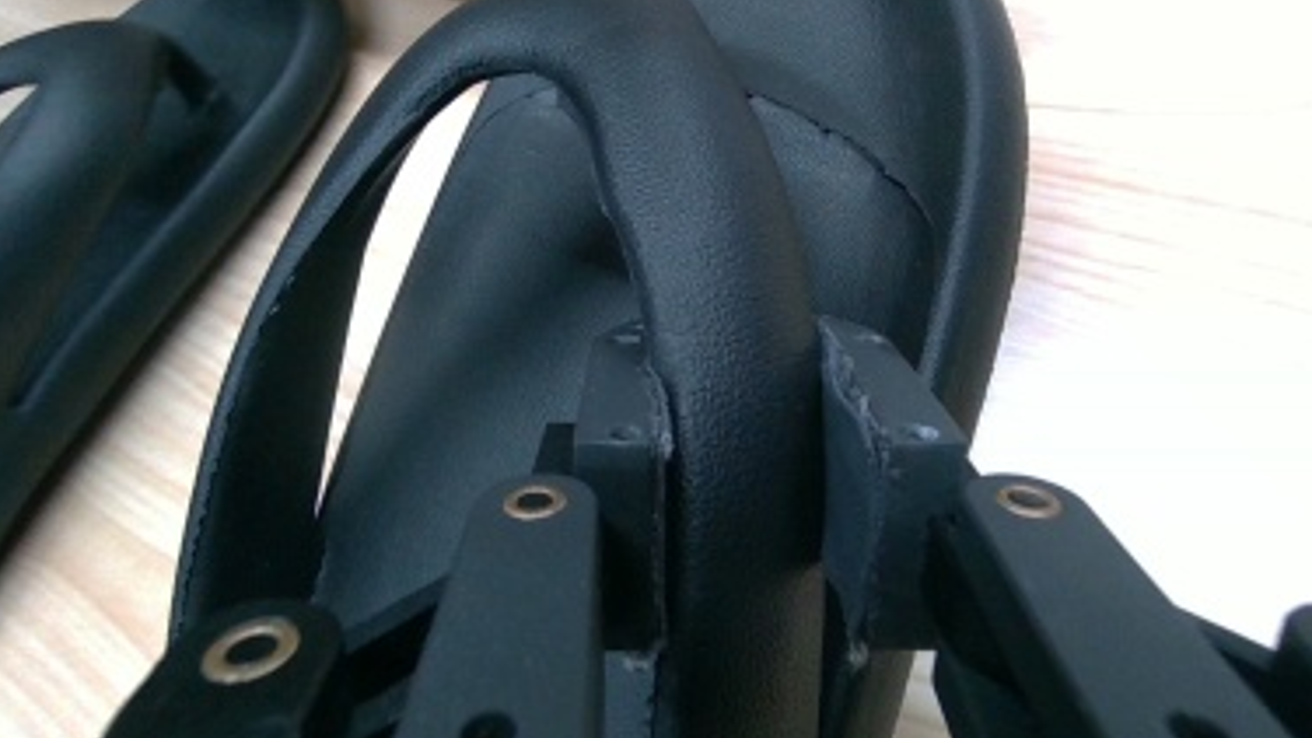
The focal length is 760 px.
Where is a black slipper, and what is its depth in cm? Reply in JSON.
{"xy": [851, 15], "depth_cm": 15.8}
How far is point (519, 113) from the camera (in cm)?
17.9
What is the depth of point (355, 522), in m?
0.174
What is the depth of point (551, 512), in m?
0.068
